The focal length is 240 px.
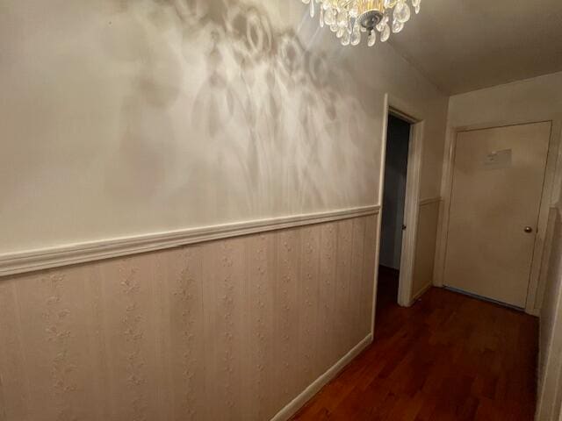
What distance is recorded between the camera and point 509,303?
8.45 feet

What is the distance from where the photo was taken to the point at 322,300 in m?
1.49

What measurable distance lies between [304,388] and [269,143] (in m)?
1.45

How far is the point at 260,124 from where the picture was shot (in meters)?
1.05

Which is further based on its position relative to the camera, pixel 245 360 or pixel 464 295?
pixel 464 295

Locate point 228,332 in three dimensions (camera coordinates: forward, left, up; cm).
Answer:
(105, 23, -53)

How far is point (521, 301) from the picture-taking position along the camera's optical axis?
250 cm

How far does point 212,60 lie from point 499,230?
317 cm

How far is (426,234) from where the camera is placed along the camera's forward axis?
2711mm

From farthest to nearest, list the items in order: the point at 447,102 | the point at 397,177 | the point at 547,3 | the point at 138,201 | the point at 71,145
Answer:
the point at 397,177, the point at 447,102, the point at 547,3, the point at 138,201, the point at 71,145

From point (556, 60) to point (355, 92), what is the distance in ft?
6.27

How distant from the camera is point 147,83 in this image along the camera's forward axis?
756 millimetres

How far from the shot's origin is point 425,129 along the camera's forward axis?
7.76ft

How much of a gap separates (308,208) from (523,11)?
1709 mm

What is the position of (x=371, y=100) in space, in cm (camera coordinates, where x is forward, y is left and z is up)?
(163, -61, 75)

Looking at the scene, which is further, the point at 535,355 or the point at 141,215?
the point at 535,355

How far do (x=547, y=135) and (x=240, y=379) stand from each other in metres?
3.29

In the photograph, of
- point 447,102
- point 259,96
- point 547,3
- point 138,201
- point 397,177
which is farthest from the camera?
point 397,177

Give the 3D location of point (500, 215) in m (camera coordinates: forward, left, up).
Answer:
(2.54, -2.32, -0.05)

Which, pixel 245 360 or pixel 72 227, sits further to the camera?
pixel 245 360

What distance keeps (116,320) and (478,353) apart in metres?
2.50

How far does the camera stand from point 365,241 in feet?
5.83

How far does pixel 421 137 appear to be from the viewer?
2305 millimetres
